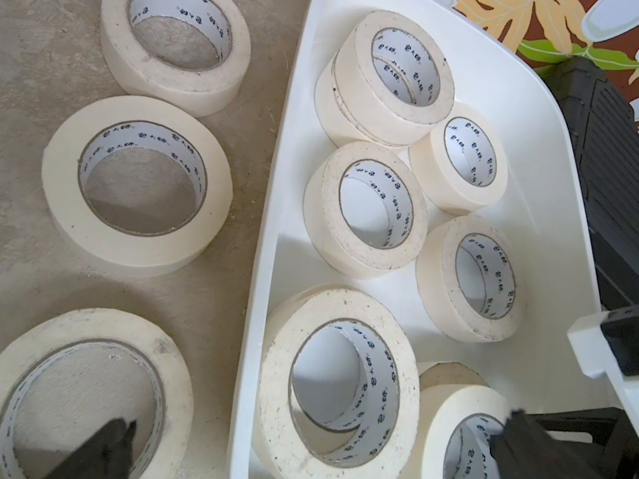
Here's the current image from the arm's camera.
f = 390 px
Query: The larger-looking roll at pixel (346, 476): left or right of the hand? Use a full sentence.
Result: In this image, the larger-looking roll at pixel (346, 476) sits on the gripper's right.
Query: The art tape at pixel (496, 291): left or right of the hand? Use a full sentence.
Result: In this image, the art tape at pixel (496, 291) sits on the gripper's right.
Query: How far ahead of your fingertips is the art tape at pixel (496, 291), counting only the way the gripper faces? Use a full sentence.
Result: The remaining forward travel before the fingers are even with the art tape at pixel (496, 291) is 27.4 cm.
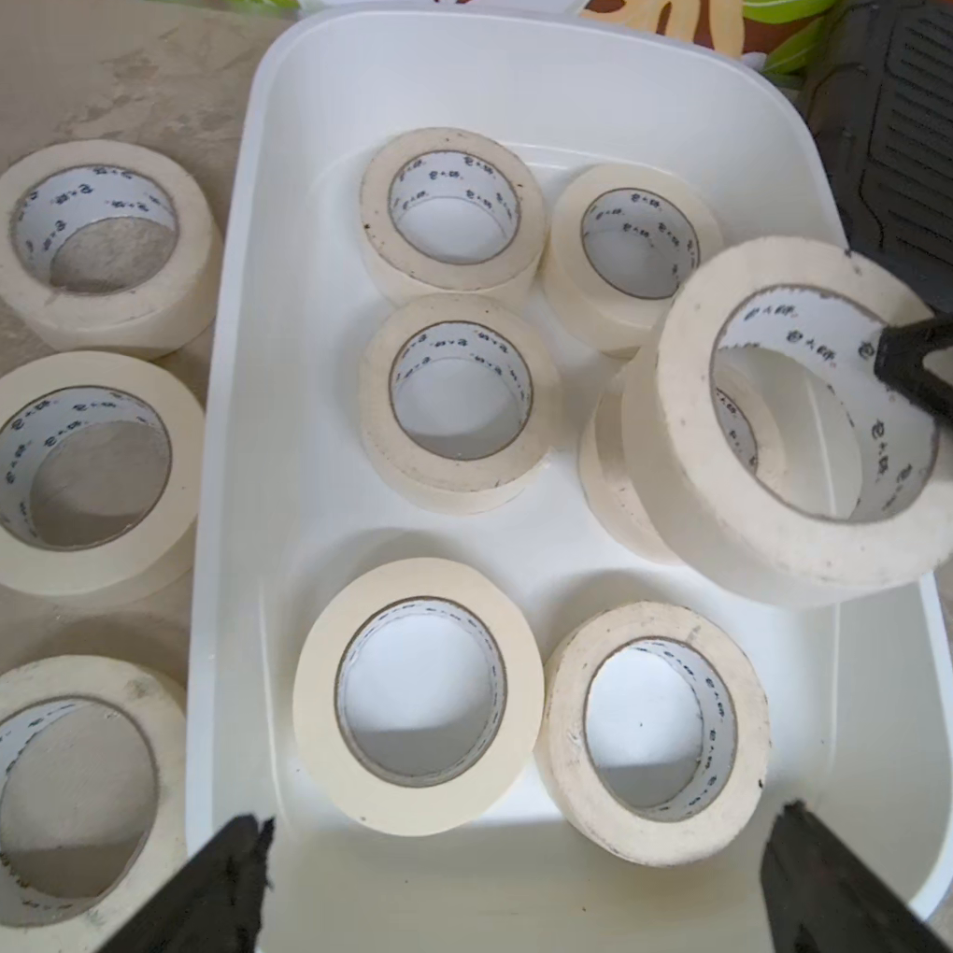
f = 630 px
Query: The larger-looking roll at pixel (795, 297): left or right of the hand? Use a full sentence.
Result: In this image, the larger-looking roll at pixel (795, 297) sits on the gripper's right.
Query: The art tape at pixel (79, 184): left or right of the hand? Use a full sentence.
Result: In this image, the art tape at pixel (79, 184) sits on the gripper's left.
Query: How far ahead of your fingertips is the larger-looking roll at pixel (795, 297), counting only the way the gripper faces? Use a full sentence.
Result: The remaining forward travel before the fingers are even with the larger-looking roll at pixel (795, 297) is 16.1 cm.
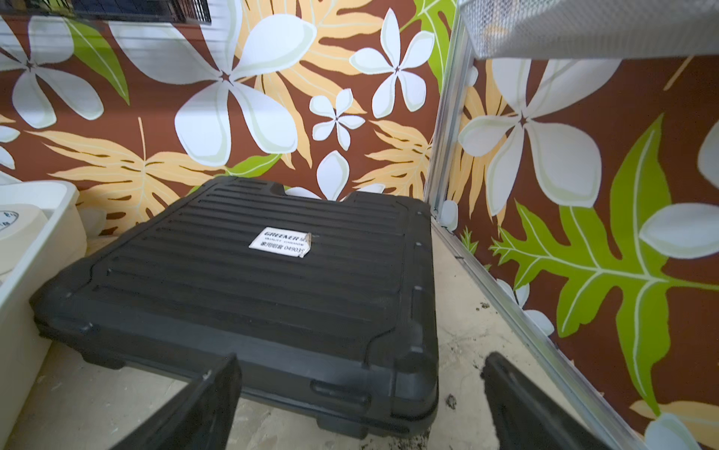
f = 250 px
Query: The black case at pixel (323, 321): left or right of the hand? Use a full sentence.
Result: In this image, the black case at pixel (323, 321) sits on the gripper's left.
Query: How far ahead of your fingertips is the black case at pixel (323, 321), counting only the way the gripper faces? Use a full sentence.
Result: The remaining forward travel before the fingers are even with the black case at pixel (323, 321) is 8.9 cm.
